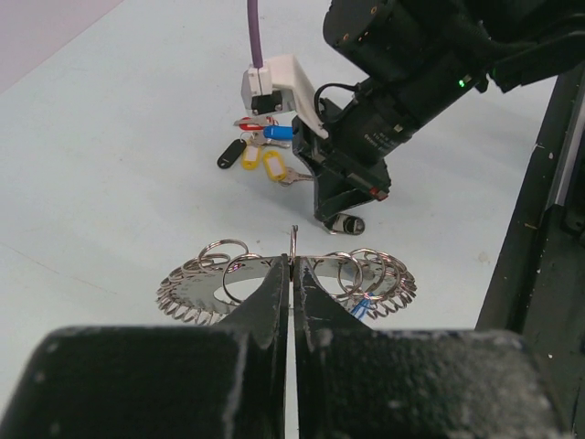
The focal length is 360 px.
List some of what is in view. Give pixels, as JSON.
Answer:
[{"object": "blue tag", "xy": [361, 307]}, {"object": "keyring", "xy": [191, 290]}]

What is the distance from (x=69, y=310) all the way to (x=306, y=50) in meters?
0.483

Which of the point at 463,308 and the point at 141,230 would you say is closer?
the point at 463,308

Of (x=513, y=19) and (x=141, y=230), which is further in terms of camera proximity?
(x=141, y=230)

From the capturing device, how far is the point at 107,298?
37.7cm

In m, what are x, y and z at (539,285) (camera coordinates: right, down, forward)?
(0.266, 0.069, 0.386)

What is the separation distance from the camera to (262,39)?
57.5 centimetres

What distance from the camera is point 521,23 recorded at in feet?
0.695

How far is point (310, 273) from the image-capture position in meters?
0.123

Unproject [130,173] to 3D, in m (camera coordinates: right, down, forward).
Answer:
(-0.211, -0.062, 0.452)

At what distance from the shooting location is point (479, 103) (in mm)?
514

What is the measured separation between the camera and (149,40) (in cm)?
56.9

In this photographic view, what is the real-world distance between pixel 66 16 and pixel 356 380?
70.7 centimetres

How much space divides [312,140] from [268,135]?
0.587 ft

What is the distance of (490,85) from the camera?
0.532 meters

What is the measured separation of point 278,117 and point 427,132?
0.206m

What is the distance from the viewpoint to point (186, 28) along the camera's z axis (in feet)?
1.915

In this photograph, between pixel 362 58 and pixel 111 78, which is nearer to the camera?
pixel 362 58
